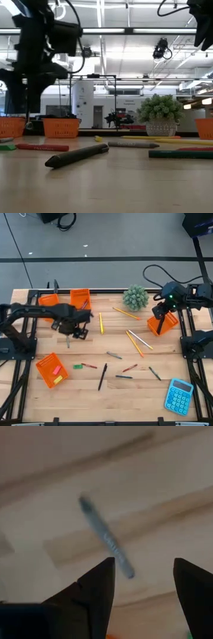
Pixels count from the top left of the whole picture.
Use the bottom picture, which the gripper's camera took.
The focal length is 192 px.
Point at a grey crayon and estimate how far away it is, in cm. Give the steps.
Pixel: (106, 537)
Edge pixels: (80, 497), (133, 576)
Size in the image = √((133 − 80)² + (576 − 497)²) = 95 px
Physical size ≈ 9.1 cm
Distance from the camera = focal length × physical size / size in the image = 192 × 9.1 / 95 = 18.4 cm
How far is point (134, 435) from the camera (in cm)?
14.1
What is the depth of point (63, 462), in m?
0.149
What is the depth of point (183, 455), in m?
0.146
